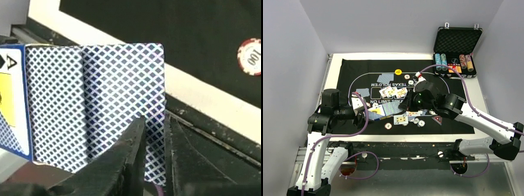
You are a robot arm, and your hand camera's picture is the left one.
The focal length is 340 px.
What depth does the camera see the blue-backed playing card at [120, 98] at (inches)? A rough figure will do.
Maybe 6 inches.
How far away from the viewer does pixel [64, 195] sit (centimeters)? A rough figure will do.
Depth: 7 centimeters.
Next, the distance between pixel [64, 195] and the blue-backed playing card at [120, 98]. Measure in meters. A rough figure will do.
About 0.09 meters.
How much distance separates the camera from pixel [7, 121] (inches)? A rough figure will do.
Its depth is about 8 inches.
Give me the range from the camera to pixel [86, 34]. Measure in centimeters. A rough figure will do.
56 centimeters, roughly.
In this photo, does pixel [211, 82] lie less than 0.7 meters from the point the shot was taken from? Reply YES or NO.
YES
